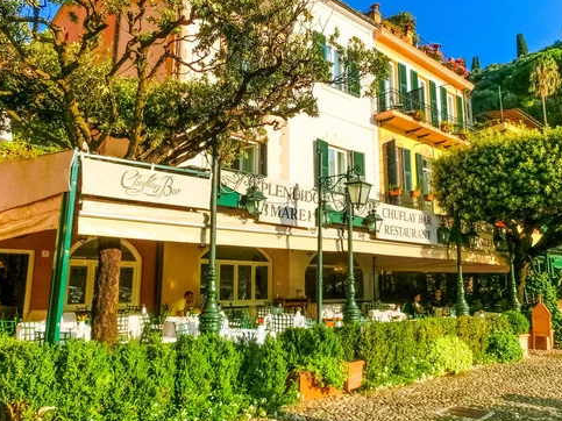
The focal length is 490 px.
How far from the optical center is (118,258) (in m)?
7.79

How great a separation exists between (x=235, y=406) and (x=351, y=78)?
724 cm

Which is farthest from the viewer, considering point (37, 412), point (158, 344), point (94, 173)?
point (94, 173)

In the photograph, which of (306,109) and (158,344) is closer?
(158,344)

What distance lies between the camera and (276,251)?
16020mm

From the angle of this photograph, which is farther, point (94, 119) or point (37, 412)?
point (94, 119)

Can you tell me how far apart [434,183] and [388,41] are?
19.6ft

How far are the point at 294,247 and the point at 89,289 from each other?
19.3ft

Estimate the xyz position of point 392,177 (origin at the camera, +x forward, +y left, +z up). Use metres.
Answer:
(17.10, -3.95, 1.18)

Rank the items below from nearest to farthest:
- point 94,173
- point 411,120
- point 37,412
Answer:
point 37,412 < point 94,173 < point 411,120

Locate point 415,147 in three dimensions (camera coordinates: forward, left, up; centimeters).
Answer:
(1871, -524, 246)

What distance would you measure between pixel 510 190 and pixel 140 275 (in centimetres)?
1070

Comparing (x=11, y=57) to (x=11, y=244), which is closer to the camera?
(x=11, y=57)

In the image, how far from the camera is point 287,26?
8744mm

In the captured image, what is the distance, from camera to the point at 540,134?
46.5 ft

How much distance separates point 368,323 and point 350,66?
205 inches

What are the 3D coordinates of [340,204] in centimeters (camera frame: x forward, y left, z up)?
(1265, -155, 17)

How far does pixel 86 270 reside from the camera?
12894 mm

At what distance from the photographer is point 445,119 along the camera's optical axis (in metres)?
20.6

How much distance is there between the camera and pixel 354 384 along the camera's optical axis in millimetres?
8094

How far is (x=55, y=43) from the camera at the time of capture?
294 inches

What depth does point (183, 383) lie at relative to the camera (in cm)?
603

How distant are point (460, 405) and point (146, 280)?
348 inches
